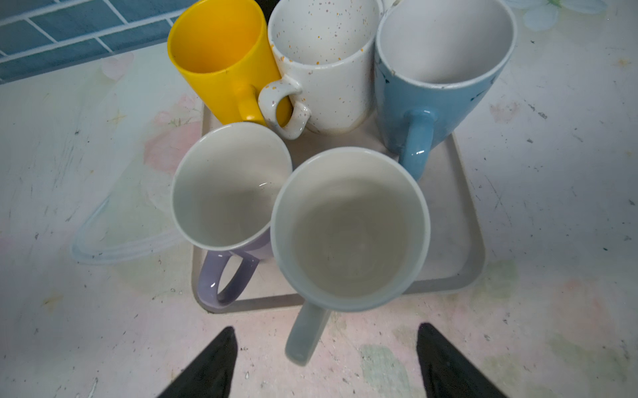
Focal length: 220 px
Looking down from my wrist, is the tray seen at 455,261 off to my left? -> nope
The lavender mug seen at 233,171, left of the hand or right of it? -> left
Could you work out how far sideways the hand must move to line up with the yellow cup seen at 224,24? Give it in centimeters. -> 8.4 cm to the left
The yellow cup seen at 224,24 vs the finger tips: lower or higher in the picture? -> higher
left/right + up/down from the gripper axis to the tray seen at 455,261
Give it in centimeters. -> 11.8 cm to the right, 4.2 cm down
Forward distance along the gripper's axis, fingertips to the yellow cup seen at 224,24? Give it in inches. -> 7.1 in
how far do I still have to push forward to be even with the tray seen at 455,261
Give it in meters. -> 0.096 m
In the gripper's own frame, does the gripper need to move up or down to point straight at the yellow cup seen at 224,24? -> up
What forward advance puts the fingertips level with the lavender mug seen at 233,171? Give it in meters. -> 0.127 m
